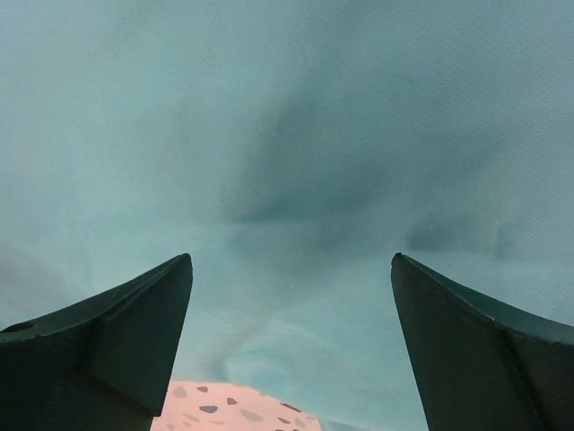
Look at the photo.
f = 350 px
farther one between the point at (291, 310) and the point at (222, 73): The point at (291, 310).
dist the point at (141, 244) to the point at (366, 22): 6.1 in.
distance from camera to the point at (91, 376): 3.0 in.
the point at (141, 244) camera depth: 7.6 in.
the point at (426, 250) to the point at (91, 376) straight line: 5.3 in.
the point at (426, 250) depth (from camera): 6.2 in.
